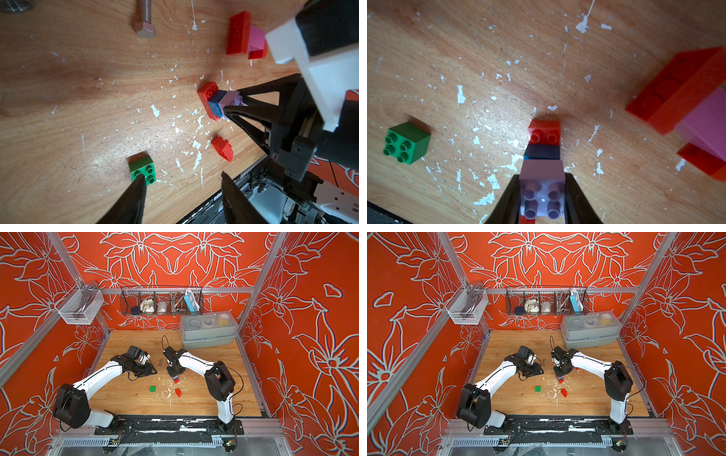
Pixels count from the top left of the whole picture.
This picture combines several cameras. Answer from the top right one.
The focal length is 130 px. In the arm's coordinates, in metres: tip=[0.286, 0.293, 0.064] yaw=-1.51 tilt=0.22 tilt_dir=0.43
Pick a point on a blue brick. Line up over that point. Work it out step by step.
Blue brick: pixel (541, 152)
Spot straight below the gripper: (543, 181)
Offset right in the image ~ -0.003 m
Offset up in the image ~ 0.011 m
Image right, in the arm's axes = (cos(yaw), sin(yaw)) = (cos(-1.51), sin(-1.51)) = (0.061, -0.998)
Image up, in the arm's axes = (-sin(yaw), cos(yaw)) = (0.998, 0.061)
Move = offset right * image right + offset up * image up = -0.003 * (0.061, -0.998) + 0.011 * (0.998, 0.061) = (0.011, 0.004) m
Target = tip + move = (0.286, 0.293) + (0.011, 0.004) = (0.297, 0.297) m
Length of the move = sqrt(0.011**2 + 0.004**2) = 0.012 m
Lined up before the move (within 0.02 m)? 0.012 < 0.02, so yes
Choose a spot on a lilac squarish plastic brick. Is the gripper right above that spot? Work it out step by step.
Lilac squarish plastic brick: pixel (542, 170)
Spot straight below the gripper: (543, 181)
Offset right in the image ~ 0.000 m
Offset up in the image ~ 0.010 m
Image right, in the arm's axes = (cos(yaw), sin(yaw)) = (cos(-1.51), sin(-1.51)) = (0.061, -0.998)
Image up, in the arm's axes = (-sin(yaw), cos(yaw)) = (0.998, 0.061)
Move = offset right * image right + offset up * image up = 0.000 * (0.061, -0.998) + 0.010 * (0.998, 0.061) = (0.010, 0.001) m
Target = tip + move = (0.286, 0.293) + (0.010, 0.001) = (0.296, 0.294) m
Length of the move = sqrt(0.010**2 + 0.001**2) = 0.010 m
Lined up (within 0.02 m)? 0.010 < 0.02, so yes
